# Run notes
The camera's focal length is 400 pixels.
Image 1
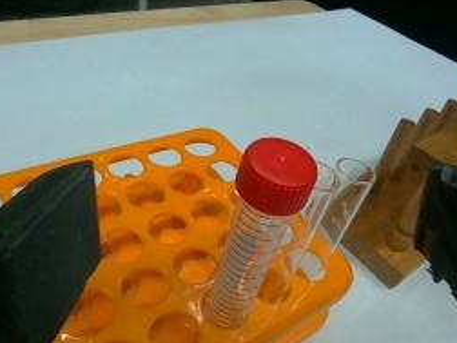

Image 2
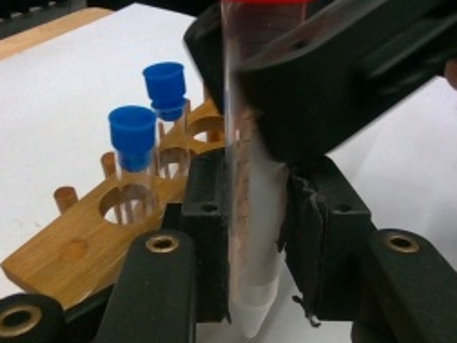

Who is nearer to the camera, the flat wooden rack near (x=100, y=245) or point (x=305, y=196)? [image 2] Point (x=305, y=196)
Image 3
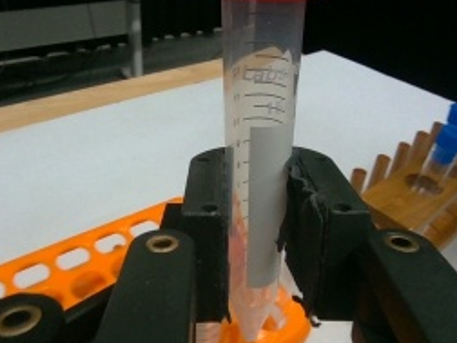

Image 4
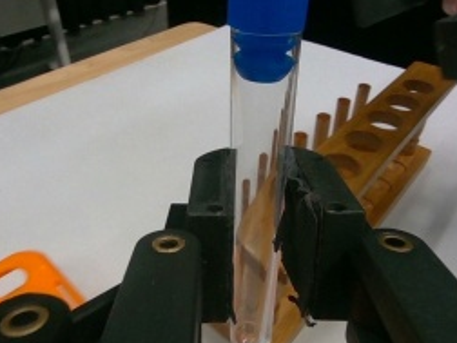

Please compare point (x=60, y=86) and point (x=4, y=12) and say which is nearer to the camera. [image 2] Point (x=60, y=86)
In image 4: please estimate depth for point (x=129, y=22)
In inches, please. 96.5 inches
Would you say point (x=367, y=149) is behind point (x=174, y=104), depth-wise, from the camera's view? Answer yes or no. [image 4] No
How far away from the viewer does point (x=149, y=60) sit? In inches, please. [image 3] 89.7 inches
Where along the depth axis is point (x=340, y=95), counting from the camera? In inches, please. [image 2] 2.8 inches
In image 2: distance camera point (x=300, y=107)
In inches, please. 2.8 inches
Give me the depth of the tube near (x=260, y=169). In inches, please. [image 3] 3.4 inches
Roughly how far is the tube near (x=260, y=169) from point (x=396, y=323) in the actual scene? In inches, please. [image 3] 1.6 inches
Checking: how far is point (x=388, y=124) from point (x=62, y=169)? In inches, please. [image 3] 15.1 inches
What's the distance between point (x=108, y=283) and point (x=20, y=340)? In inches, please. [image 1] 3.5 inches
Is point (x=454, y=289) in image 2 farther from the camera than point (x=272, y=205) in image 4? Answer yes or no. No
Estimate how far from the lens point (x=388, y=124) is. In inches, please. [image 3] 19.5 inches
